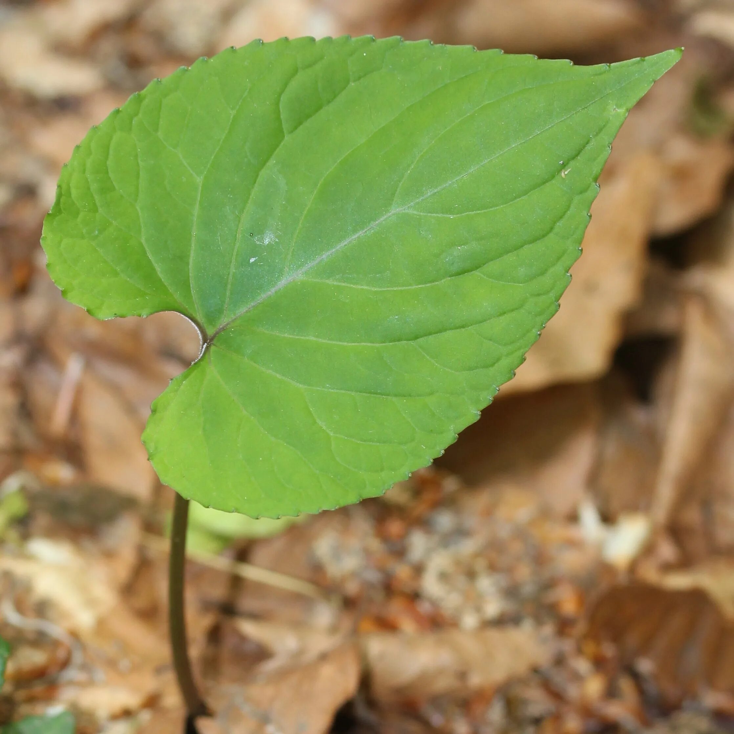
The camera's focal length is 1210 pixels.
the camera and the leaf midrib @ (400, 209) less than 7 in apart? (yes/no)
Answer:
yes
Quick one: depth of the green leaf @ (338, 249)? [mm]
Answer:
Looks like 113 mm.
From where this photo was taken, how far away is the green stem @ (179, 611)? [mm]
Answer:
127 mm, roughly.
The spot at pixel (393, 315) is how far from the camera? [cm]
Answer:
That's 11.1 cm.
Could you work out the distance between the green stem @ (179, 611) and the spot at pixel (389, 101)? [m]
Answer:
Somewhere around 0.057 m.
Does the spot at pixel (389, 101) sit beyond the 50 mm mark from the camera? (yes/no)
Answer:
yes
